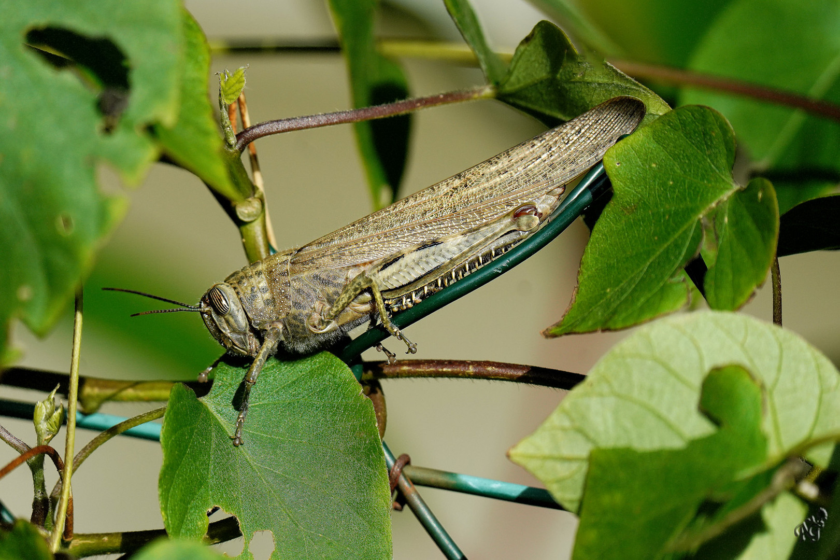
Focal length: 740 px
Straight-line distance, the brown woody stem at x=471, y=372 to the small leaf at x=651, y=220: 2.8 centimetres.
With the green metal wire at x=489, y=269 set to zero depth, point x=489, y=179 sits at 3.3 centimetres.
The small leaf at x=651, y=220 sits 8.5 centimetres from the camera.
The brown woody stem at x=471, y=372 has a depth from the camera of 9.3 centimetres.
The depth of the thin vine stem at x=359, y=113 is 10.0 centimetres.
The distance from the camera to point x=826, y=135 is 13.3 centimetres.
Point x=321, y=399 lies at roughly 9.2 centimetres from the camera.
